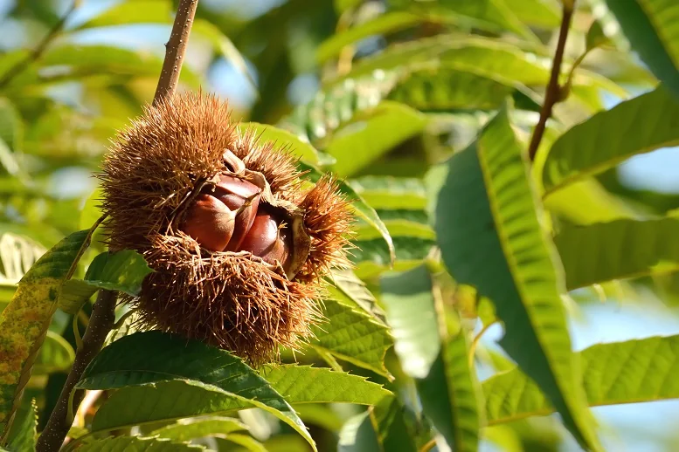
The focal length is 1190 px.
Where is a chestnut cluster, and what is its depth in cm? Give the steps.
Location: (238, 221)
Edges: (194, 201), (290, 245)
Apparent size = sqrt((290 - 194)^2 + (245 - 201)^2) = 106 px
Real size: about 3.6 cm
Distance from the camera = focal length * real size / apparent size = 1190 * 3.6 / 106 = 40.4 cm
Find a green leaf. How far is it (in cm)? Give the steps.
Location: (224, 401)
Edges: (98, 412), (386, 391)
Apparent size = sqrt((386 - 98)^2 + (412 - 391)^2) = 289 px
Real size: about 10.1 cm
Distance from the camera = focal length * real size / apparent size = 1190 * 10.1 / 289 = 41.6 cm
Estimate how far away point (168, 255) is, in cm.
38.5
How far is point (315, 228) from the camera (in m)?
0.42
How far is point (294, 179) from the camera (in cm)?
42.8
